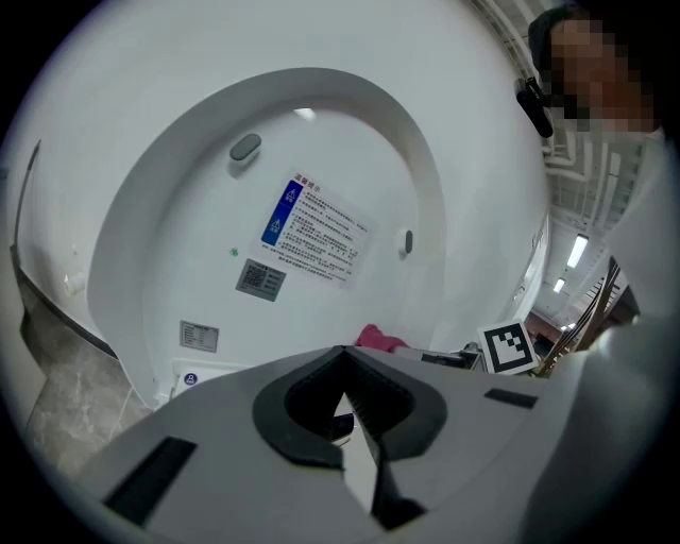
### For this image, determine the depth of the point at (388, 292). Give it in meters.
Maybe 0.272 meters.

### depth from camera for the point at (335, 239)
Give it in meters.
Somewhere near 0.210 meters.

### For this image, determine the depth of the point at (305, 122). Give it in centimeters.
That's 15.2 centimeters.

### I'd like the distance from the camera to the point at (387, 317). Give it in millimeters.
Its depth is about 283 millimeters.

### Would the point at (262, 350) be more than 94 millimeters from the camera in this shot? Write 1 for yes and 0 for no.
1

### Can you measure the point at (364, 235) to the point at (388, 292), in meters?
~0.111 meters

